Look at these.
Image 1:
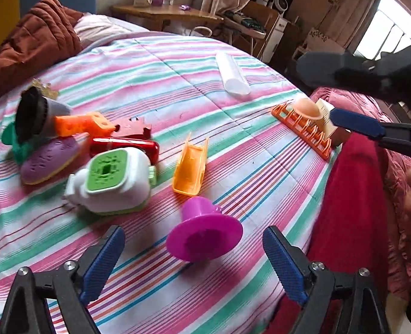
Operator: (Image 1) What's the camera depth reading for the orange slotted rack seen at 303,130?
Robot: 29.9 centimeters
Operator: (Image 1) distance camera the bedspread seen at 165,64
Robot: 33.4 centimeters
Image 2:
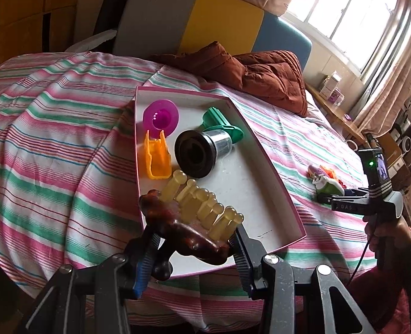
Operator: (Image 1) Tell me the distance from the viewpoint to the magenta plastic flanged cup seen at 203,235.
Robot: 12.4 centimeters
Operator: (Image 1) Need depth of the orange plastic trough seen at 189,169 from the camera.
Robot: 19.1 centimeters
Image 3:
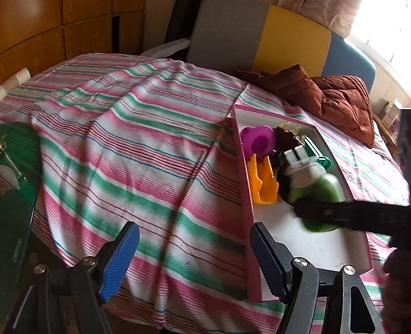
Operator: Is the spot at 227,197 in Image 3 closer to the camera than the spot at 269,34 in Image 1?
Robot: yes
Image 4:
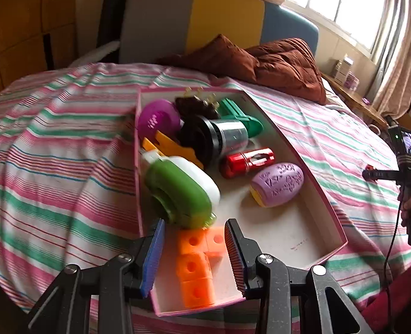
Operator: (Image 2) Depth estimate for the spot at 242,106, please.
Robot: 44.0 centimeters
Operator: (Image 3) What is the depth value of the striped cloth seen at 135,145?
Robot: 25.3 centimeters
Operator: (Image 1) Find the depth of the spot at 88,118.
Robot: 17.1 centimeters
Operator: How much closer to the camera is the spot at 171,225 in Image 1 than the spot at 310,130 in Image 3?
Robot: 18.6 centimeters
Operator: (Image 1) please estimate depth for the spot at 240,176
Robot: 21.0 centimeters
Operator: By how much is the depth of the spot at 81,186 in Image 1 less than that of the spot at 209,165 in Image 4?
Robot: 6.9 centimeters
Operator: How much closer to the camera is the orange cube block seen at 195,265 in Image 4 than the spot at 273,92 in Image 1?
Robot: 26.7 centimeters
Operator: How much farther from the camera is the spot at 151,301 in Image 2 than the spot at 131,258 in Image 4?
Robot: 6.1 centimeters
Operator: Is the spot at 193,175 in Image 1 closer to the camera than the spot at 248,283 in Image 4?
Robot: no
